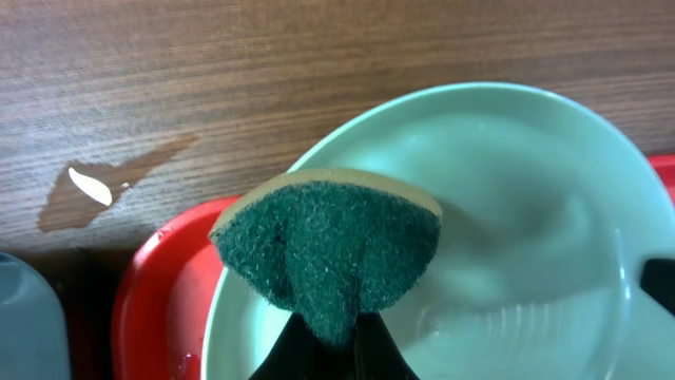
Question: How much greater is the camera distance to the spot at <600, 213> than to the spot at <375, 269>? Measure in millimeters.
Answer: 65 millimeters

Question: What is the distance between the camera and the spot at <567, 145>? Measure in millimeters.
Answer: 136 millimeters

Question: Give an estimate of the distance between the spot at <130, 37> and the spot at <46, 51>. Measure in millimeters.
Answer: 33 millimeters

Question: i need the depth for the spot at <46, 51>
Measure in millimeters.
Answer: 139 millimeters

Question: distance camera the spot at <36, 89>
Measure in millimeters.
Answer: 139 millimeters

Question: What's the spatial distance between the spot at <600, 213> and the spot at <36, 89>? Measure in millimeters.
Answer: 241 millimeters

